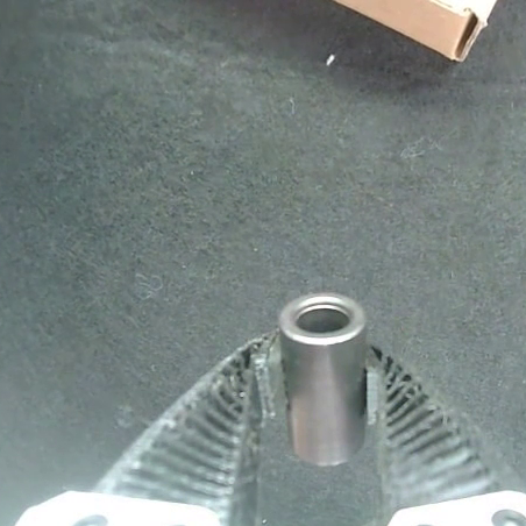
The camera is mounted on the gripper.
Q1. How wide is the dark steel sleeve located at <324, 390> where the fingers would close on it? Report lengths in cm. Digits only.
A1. 1.9

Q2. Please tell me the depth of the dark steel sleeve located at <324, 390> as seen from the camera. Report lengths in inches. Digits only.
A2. 4.6

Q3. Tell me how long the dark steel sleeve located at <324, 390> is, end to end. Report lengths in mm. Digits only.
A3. 41

